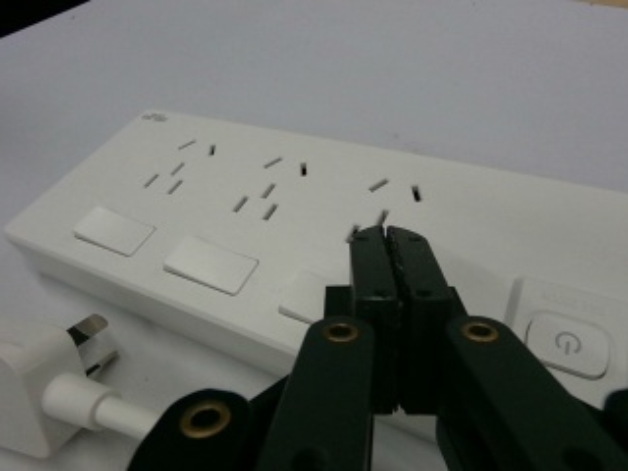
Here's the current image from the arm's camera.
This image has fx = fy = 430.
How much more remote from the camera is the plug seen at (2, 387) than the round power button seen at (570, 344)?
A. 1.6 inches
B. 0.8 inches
B.

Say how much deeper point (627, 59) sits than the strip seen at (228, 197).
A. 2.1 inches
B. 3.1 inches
A.

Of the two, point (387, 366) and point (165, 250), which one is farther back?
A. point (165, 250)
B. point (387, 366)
A.

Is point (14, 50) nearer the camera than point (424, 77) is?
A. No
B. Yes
A.

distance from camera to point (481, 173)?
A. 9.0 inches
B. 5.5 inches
B.

